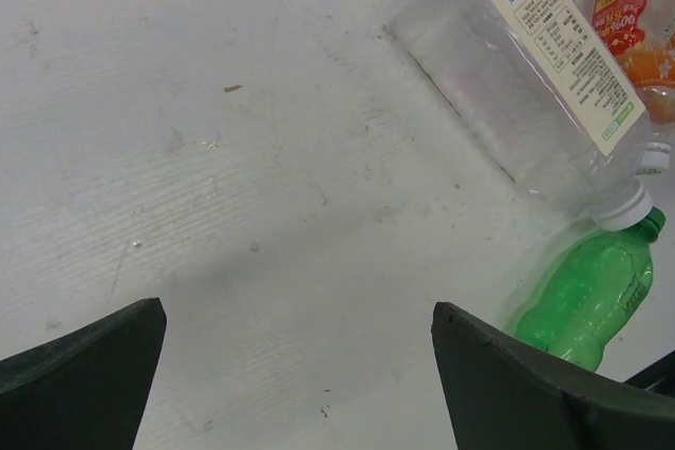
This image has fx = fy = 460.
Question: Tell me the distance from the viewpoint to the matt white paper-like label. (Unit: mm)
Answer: 284 mm

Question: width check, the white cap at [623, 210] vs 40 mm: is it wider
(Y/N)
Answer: N

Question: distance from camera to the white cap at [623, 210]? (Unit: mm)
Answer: 334 mm

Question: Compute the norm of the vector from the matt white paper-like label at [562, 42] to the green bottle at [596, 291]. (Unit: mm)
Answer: 179 mm

